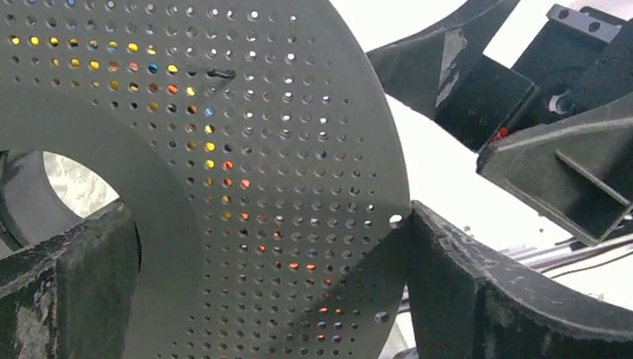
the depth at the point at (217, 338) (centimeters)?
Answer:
14.2cm
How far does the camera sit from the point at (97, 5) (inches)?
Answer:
4.4in
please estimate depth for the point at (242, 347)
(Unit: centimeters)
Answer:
14.5cm
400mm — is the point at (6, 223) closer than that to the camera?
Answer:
yes
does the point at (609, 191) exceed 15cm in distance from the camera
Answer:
yes
